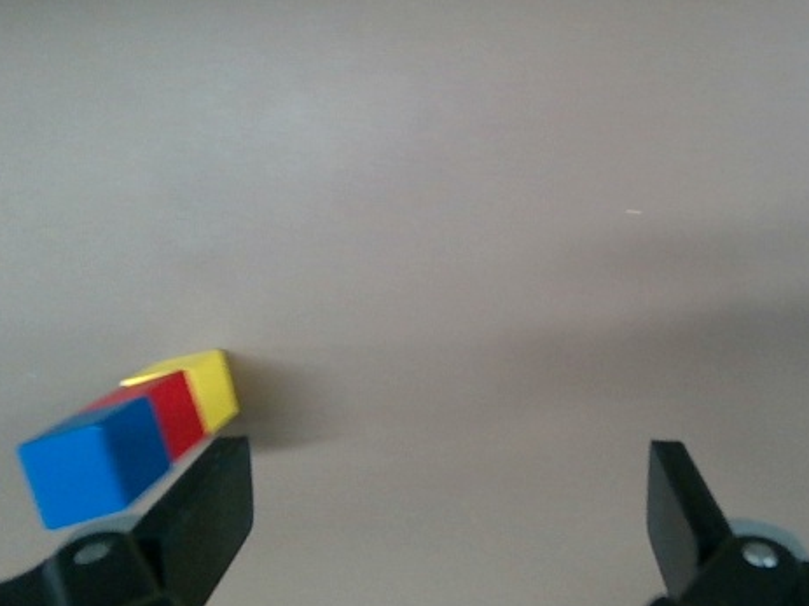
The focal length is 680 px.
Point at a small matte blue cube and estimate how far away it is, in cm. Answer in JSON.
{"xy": [91, 463], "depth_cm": 36.5}
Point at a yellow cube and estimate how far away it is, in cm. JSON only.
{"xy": [205, 367], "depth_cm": 48.1}
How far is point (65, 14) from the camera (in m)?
0.491
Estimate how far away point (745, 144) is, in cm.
47.9
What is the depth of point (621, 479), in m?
0.501
